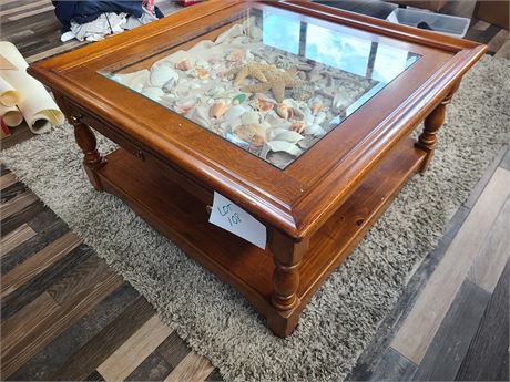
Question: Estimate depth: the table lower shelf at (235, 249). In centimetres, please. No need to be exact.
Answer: 151 cm

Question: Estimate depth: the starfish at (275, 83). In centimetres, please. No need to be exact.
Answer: 149 cm

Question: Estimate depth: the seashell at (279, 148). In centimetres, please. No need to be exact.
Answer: 125 cm

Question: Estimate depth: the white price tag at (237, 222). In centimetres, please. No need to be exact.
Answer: 123 cm

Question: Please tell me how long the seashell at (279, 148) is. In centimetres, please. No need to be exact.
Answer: 9 cm

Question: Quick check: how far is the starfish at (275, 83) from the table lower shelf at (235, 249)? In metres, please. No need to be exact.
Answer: 0.51 m

